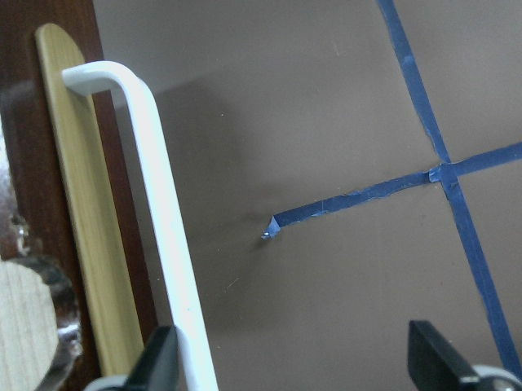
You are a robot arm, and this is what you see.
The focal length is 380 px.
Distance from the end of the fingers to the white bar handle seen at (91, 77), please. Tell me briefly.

About 13.4cm straight-line.

